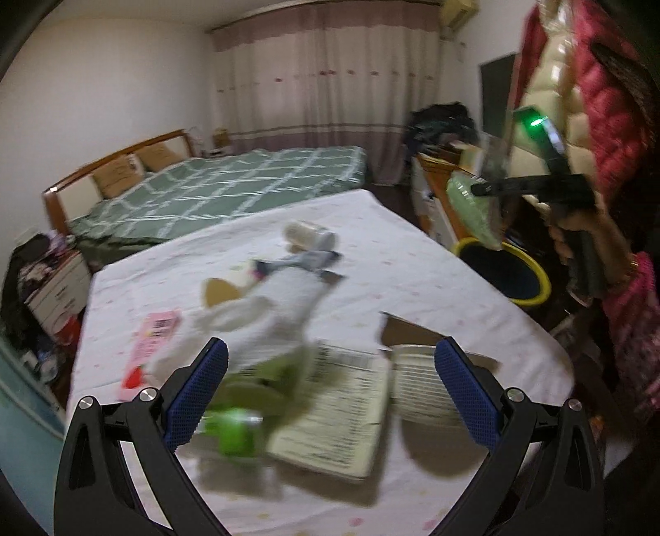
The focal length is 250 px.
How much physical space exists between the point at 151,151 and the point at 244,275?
2621 millimetres

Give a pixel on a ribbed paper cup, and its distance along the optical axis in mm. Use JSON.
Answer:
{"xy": [421, 388], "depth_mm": 148}

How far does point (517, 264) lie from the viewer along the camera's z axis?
1.558 ft

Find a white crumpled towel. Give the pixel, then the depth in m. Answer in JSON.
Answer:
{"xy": [281, 304], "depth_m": 0.181}

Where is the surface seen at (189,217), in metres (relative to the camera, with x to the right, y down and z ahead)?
(-0.659, -0.260, 1.064)

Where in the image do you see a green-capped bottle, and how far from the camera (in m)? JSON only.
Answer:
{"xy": [239, 429], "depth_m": 0.142}

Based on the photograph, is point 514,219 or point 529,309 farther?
point 514,219

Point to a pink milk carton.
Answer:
(151, 346)

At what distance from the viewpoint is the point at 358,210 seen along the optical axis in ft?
1.666

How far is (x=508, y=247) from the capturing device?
0.489 metres

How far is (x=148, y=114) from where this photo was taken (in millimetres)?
1796

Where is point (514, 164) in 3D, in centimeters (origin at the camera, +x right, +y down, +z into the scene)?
(55.3, -31.7, 55.0)

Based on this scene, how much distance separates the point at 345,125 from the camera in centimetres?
264.0

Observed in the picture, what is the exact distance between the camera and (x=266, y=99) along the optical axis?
259.0 cm

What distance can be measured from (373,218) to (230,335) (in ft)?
1.253

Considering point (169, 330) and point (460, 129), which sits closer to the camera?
point (169, 330)

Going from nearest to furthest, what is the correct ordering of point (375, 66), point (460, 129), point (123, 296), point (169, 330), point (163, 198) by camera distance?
point (169, 330), point (123, 296), point (163, 198), point (460, 129), point (375, 66)

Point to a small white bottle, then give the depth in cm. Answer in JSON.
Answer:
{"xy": [307, 236], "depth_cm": 38.0}

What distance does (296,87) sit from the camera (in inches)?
96.76

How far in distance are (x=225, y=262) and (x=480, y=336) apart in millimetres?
389

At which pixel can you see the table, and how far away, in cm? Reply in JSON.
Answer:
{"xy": [433, 263], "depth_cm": 36.6}

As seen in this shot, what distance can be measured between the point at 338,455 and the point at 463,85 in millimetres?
3005

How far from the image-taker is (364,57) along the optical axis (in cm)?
209.9
